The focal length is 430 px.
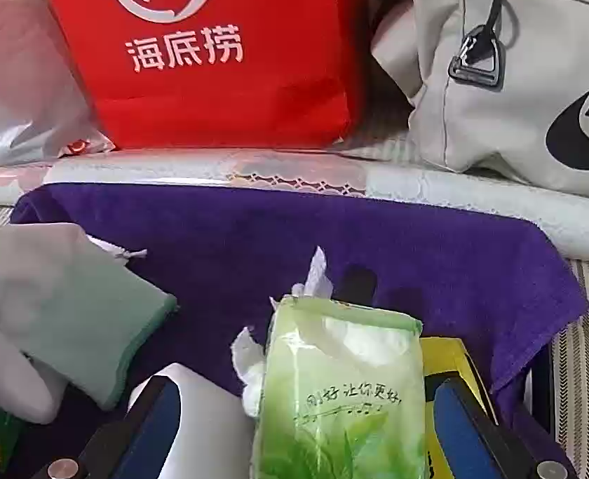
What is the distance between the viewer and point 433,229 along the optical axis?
0.688 feet

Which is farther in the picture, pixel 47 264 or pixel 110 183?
pixel 110 183

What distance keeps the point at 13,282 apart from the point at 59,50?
0.268 metres

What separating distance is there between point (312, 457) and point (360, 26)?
0.898ft

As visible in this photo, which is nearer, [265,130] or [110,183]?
[110,183]

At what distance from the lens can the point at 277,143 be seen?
0.318 metres

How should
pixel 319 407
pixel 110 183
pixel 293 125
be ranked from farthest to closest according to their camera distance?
pixel 293 125, pixel 110 183, pixel 319 407

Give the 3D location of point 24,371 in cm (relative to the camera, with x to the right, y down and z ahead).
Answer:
(-12.3, 5.7, 16.2)

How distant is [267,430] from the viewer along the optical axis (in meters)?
0.120

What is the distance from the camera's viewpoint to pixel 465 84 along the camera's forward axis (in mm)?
228

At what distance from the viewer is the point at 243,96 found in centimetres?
29.7

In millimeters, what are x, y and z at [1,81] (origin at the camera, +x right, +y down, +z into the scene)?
(-252, -141, 293)

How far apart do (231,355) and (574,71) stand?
0.791ft

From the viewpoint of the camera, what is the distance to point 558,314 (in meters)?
0.163

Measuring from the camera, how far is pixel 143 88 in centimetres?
31.4

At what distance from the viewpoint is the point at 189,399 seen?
13.6cm

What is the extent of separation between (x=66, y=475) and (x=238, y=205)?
18.9 centimetres

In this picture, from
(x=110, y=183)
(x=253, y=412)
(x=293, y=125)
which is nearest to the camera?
(x=253, y=412)

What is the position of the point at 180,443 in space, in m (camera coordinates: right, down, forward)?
(-0.037, 0.065, 0.124)

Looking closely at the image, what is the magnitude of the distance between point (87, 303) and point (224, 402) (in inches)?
3.72

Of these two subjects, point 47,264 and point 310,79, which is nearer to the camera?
point 47,264

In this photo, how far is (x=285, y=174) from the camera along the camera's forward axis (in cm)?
25.0

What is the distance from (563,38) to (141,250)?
28.3 cm
